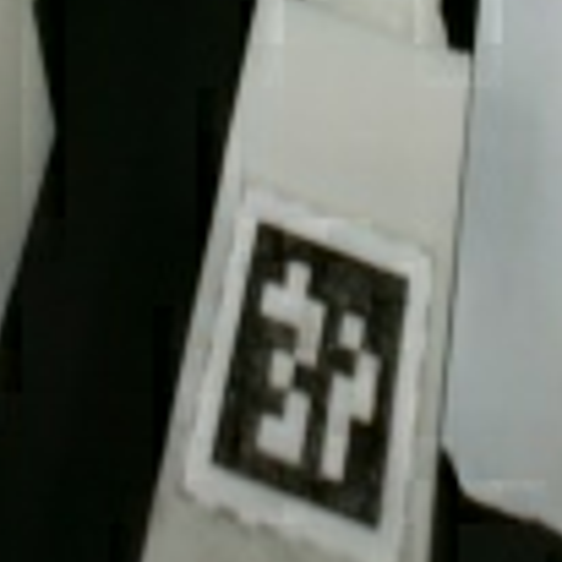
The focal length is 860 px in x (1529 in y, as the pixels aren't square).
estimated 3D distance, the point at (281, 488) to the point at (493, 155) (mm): 69
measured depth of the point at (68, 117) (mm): 153
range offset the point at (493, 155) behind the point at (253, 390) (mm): 48
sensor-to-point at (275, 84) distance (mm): 117
